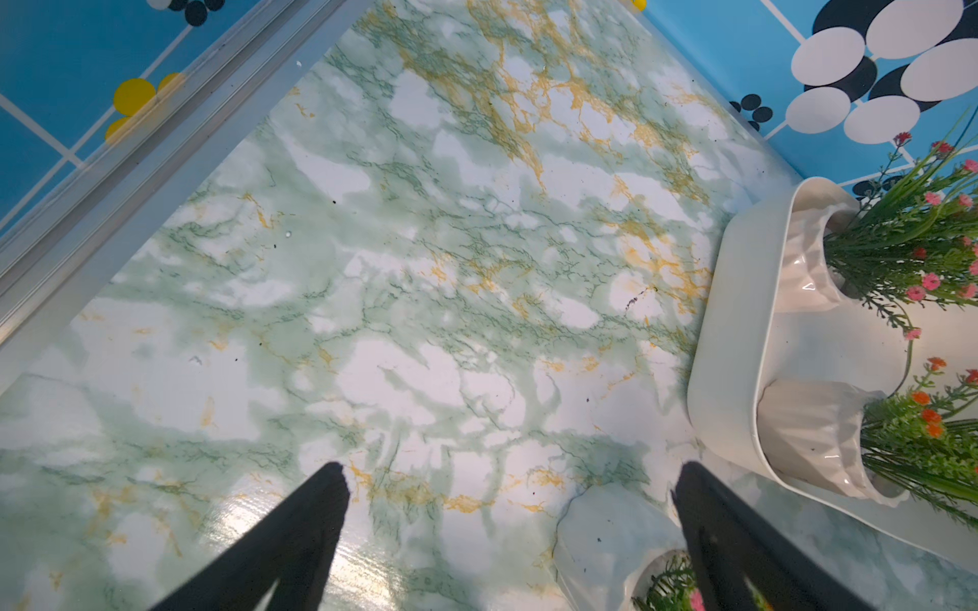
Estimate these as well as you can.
Measured only along the gripper's pointing direction, how far away from the fingertips is the foliage near (x=912, y=459)? Use millimetres. Just the number.
106

Measured only along the gripper's pointing direction, how far away from the fingertips is the white ribbed pot near (x=810, y=414)? Use millimetres. Just the number.
155

left or right to line up w/ the foliage near (x=912, y=459)?
right

The white ribbed pot near (x=810, y=414) right of the gripper?
yes

